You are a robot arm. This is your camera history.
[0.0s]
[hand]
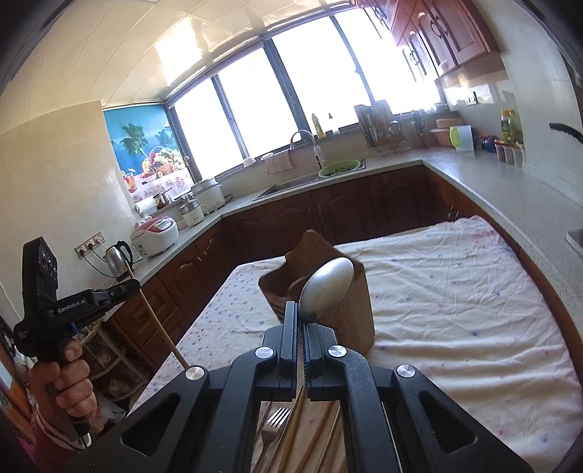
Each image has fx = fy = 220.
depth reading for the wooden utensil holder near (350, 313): 253 mm
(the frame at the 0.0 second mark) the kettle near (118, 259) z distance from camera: 1096 mm
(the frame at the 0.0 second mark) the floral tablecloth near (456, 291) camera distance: 317 mm
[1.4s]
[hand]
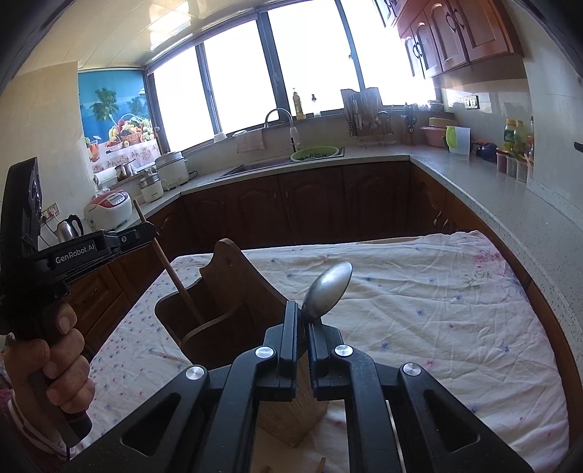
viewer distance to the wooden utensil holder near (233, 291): 171 mm
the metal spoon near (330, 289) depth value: 105 mm
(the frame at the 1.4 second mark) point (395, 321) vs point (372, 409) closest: point (372, 409)
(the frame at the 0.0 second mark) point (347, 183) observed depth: 1253 mm
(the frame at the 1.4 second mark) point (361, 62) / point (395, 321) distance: 1894 mm
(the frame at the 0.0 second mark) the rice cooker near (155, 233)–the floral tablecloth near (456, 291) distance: 1409 mm
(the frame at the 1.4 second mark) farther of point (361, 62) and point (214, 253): point (361, 62)
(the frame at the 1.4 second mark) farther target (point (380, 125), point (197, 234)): point (197, 234)
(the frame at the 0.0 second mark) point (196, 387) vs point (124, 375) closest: point (196, 387)
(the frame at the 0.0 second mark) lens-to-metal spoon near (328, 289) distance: 106 mm
